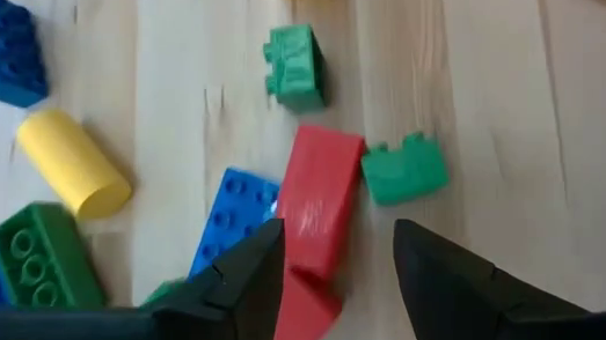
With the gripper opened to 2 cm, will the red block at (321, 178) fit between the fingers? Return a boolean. false
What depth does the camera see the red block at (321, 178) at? approximately 0.161 m
